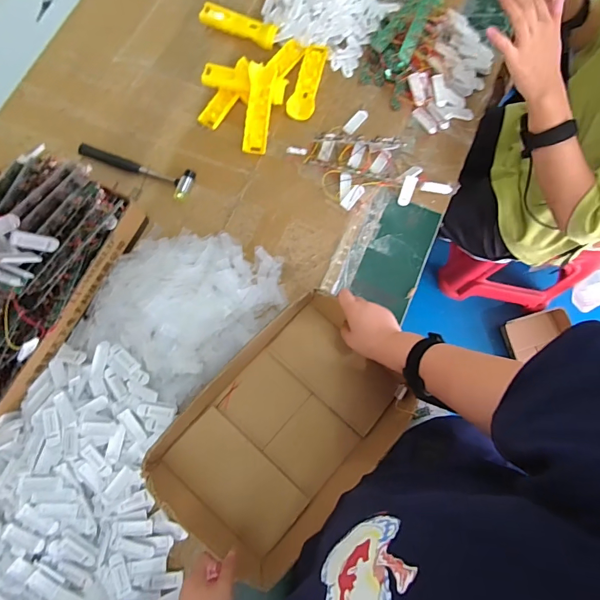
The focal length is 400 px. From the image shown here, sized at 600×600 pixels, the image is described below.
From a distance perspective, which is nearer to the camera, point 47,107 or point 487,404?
point 487,404

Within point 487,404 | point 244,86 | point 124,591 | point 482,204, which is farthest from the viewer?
point 482,204

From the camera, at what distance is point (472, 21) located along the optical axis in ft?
2.736

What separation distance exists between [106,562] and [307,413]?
0.363m

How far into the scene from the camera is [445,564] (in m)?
0.221

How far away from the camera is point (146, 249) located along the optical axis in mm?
716

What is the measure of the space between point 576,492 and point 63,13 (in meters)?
0.424

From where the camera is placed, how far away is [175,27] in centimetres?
85.0

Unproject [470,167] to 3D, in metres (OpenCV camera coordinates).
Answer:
(0.410, -0.318, 0.941)

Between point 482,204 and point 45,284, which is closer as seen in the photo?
point 45,284

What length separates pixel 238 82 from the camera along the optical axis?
2.509 feet

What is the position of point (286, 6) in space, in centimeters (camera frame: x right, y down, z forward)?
(-2.8, -61.1, 81.4)

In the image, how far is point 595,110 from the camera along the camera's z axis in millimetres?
718

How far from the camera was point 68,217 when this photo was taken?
23.54 inches

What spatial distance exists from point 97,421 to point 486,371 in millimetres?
581

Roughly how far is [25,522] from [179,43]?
0.909 meters

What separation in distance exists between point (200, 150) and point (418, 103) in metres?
0.441

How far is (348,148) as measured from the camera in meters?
0.753

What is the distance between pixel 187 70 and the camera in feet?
2.725

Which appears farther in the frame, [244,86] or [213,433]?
[244,86]

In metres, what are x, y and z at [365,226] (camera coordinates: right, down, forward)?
(0.123, -0.138, 0.743)

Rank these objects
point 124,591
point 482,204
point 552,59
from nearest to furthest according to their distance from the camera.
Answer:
point 552,59
point 124,591
point 482,204

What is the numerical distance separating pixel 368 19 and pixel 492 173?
0.444 m
